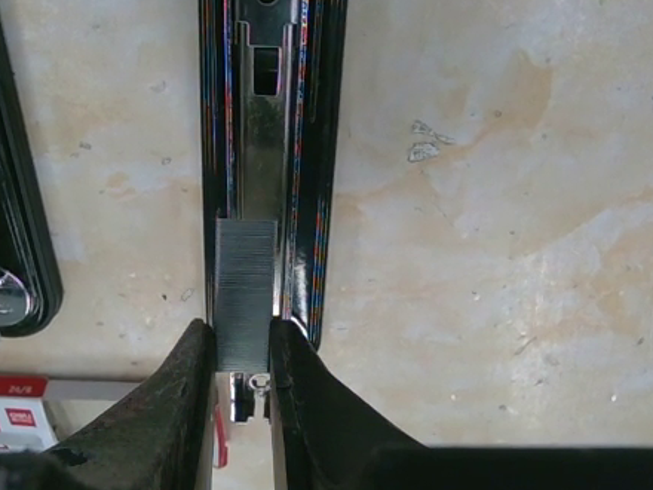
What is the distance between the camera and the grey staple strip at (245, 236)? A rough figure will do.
5 inches
